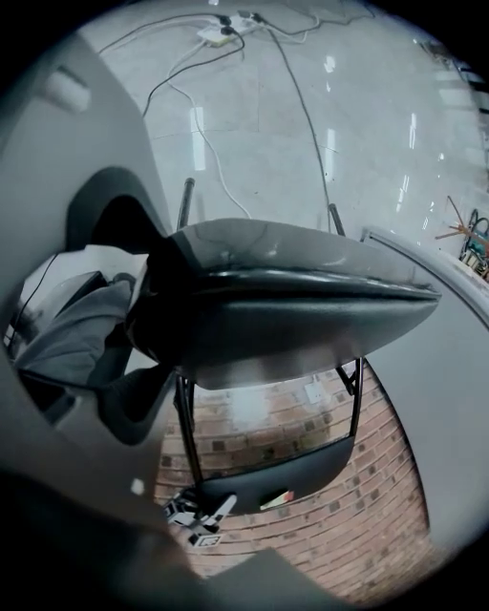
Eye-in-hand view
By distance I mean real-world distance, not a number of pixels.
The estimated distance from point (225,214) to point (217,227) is 37.3 centimeters.
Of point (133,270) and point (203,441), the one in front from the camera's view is point (203,441).
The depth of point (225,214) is 37.5 centimeters.
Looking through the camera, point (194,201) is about 33.5 centimeters away.
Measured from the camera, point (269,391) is 46.2 centimeters away.
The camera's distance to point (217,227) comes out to 8.0 centimeters.
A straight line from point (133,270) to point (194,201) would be 28.4 centimeters long.
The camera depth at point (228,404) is 42.0 centimeters.
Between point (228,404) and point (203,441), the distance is 13.8 centimeters.
